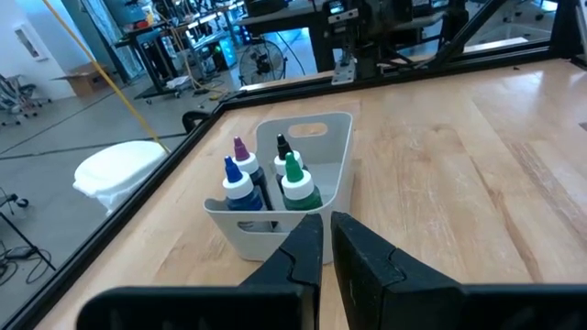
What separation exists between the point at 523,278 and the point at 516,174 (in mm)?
150

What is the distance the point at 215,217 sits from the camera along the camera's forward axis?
0.947 feet

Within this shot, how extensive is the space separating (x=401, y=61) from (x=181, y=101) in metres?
3.555

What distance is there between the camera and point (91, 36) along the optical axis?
4.229 meters

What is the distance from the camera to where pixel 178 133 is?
2.885 m

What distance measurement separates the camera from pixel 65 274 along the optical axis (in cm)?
37.4

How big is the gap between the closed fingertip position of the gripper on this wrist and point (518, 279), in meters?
0.238

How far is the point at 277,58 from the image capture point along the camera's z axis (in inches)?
129.91

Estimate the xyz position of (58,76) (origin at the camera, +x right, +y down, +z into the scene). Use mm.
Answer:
(-3798, -1478, 4698)

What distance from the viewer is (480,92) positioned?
546mm

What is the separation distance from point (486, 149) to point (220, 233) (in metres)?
0.376

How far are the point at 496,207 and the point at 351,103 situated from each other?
39.0cm

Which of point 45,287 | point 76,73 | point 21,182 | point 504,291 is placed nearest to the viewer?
point 504,291

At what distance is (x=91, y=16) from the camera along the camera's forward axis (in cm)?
392.1

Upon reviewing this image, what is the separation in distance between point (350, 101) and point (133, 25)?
4.190 metres

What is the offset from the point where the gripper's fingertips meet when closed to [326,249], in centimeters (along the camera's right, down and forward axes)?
(2.0, 6.2, 18.9)

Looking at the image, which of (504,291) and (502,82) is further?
(502,82)

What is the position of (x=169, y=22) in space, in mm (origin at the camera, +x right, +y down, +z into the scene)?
(-1622, -1876, 3774)

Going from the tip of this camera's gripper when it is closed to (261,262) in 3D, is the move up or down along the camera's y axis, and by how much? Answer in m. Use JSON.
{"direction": "down", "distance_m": 0.086}

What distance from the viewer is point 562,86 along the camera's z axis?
494mm

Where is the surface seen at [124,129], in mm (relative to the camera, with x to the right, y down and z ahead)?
(-1995, -456, 3432)

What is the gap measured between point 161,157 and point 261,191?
3.620ft

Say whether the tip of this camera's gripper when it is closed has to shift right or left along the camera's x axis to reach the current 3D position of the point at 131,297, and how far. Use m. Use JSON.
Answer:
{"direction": "left", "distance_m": 0.030}

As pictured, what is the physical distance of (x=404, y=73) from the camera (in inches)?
26.26

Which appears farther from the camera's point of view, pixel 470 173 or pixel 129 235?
pixel 129 235

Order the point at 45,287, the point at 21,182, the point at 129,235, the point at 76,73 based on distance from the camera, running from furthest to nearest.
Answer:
the point at 76,73 > the point at 21,182 > the point at 129,235 > the point at 45,287

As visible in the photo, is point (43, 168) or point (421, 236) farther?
point (43, 168)
